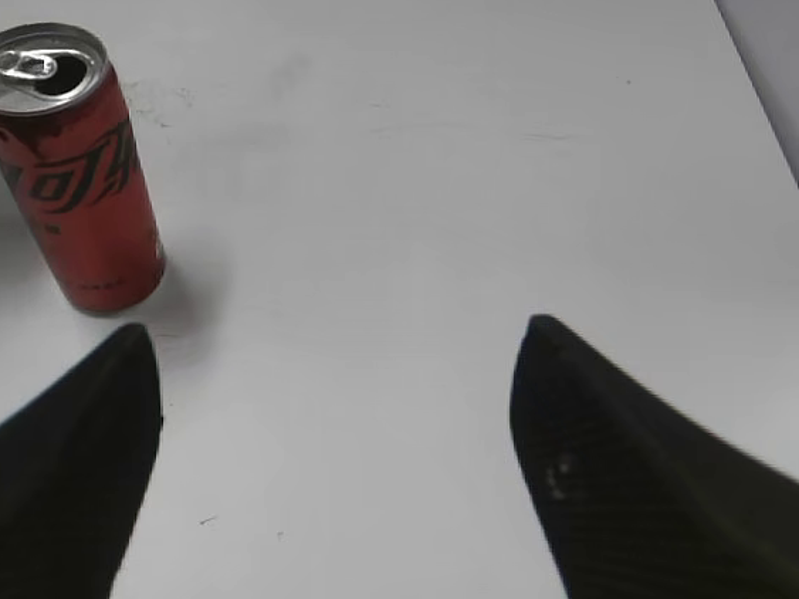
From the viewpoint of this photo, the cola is 28 cm away.
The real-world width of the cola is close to 6 cm.
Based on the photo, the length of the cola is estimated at 14 cm.
